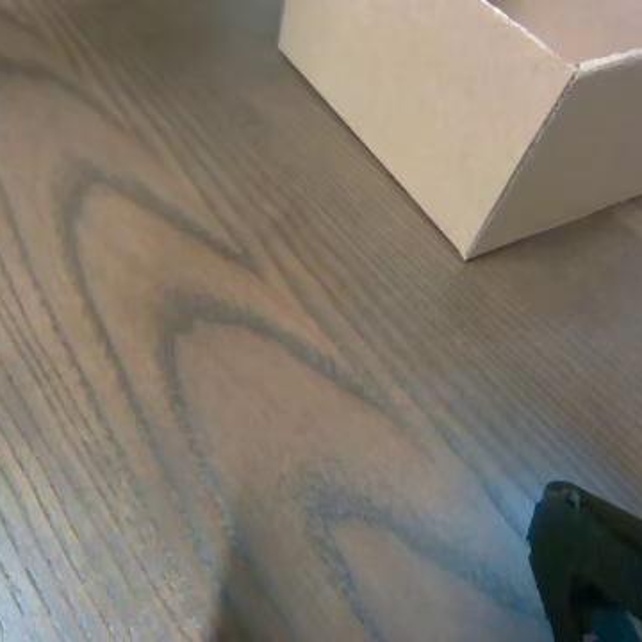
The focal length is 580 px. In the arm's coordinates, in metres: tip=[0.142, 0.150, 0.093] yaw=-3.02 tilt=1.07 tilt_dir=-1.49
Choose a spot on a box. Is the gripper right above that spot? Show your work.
Box: at (528, 106)
Where the gripper would land: (221, 631)
Offset right in the picture ~ 0.112 m
Offset up in the picture ~ 0.171 m
Picture right, in the arm's axes = (cos(yaw), sin(yaw)) = (cos(-3.02), sin(-3.02)) = (-0.993, -0.121)
Picture up, in the arm's axes = (-sin(yaw), cos(yaw)) = (0.121, -0.993)
Move = offset right * picture right + offset up * picture up = 0.112 * (-0.993, -0.121) + 0.171 * (0.121, -0.993) = (-0.091, -0.183) m
Goal = tip + move = (0.142, 0.150) + (-0.091, -0.183) = (0.051, -0.033) m
Distance to move = sqrt((-0.091)**2 + (-0.183)**2) = 0.204 m
Lined up (within 0.02 m)? 0.204 >= 0.02, so no
